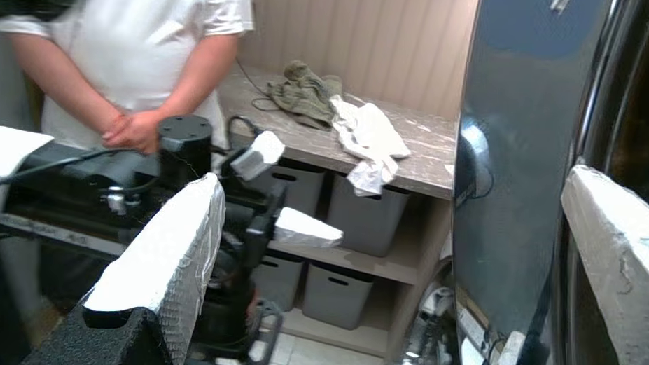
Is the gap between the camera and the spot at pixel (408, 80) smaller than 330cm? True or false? true
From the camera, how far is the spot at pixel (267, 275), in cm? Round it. 167cm
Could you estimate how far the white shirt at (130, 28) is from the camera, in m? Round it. 1.00m
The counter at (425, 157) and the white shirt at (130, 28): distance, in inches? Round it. 32in
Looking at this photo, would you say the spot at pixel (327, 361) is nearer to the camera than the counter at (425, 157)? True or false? false
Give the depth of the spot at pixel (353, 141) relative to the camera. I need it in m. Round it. 1.30m
